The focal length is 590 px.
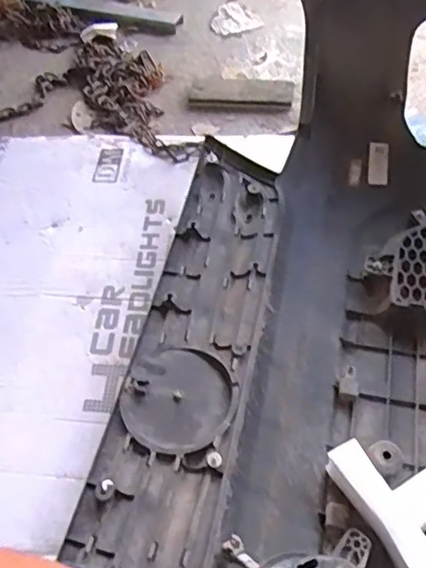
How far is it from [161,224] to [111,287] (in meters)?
0.147

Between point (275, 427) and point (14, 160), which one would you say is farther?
point (14, 160)

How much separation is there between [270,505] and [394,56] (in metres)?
0.744

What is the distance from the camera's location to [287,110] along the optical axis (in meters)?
1.159

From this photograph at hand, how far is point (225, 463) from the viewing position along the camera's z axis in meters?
0.680

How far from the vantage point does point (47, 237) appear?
991 mm

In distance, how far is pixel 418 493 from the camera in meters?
0.676

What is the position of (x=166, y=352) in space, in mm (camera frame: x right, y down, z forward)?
(-62, 89, 786)

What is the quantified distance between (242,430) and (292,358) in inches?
5.35

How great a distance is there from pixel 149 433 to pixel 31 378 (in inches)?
8.68

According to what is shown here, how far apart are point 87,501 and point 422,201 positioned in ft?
2.231

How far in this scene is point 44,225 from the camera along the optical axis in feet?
3.299

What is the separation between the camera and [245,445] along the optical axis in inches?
28.37

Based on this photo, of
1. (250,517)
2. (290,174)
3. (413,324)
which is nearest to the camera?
(250,517)

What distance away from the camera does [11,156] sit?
113.8 cm

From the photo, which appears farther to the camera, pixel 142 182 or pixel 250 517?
pixel 142 182

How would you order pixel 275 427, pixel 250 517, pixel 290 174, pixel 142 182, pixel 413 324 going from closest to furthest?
1. pixel 250 517
2. pixel 275 427
3. pixel 413 324
4. pixel 290 174
5. pixel 142 182

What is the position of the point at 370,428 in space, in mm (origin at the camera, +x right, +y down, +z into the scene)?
(200, 182, 776)

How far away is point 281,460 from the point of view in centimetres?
72.8

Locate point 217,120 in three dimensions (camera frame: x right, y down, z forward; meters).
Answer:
(0.010, -0.328, 1.153)

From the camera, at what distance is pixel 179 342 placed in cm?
79.0

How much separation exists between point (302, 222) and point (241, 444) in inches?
14.38

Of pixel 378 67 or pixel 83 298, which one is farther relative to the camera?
pixel 378 67
